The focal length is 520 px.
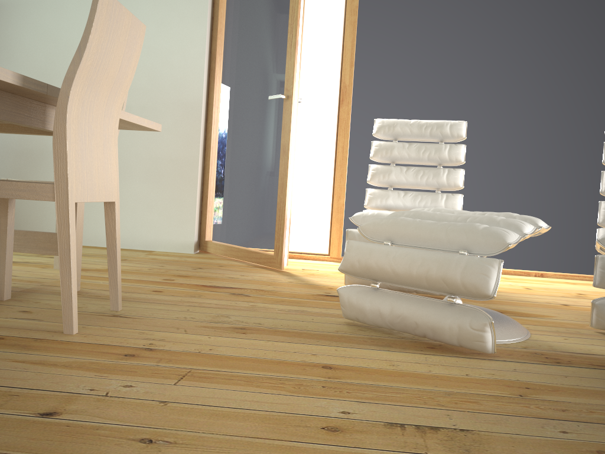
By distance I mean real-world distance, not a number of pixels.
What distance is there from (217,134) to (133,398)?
2667 mm

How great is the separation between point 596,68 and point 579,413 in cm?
303

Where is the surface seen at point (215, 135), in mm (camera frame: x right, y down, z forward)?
(-598, -526, 3616)

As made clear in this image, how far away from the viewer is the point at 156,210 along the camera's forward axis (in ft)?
11.9

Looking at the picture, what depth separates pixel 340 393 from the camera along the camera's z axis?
1.21 m

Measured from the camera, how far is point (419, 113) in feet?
11.8

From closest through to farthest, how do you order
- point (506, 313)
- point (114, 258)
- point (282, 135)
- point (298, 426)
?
point (298, 426)
point (114, 258)
point (506, 313)
point (282, 135)

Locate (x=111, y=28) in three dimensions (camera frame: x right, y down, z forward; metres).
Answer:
(-0.59, -0.56, 1.62)

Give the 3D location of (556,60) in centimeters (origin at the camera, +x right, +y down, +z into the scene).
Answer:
(171, -101, 353)

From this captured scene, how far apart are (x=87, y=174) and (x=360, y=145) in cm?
230

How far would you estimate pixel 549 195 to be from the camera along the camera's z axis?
11.7 feet

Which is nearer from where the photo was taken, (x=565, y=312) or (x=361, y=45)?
(x=565, y=312)

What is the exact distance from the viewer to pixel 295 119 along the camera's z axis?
9.93 ft

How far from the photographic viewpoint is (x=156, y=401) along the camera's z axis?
110 centimetres

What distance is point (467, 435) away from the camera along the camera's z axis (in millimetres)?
1037

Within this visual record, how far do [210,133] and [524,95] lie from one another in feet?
7.10

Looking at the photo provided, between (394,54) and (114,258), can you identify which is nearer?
(114,258)

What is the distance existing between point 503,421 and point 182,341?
0.89 metres

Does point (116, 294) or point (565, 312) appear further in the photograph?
point (565, 312)

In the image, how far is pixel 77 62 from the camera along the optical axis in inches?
59.6

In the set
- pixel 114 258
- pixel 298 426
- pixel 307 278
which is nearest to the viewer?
pixel 298 426

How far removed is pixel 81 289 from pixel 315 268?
1477 mm

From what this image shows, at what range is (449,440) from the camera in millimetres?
1014
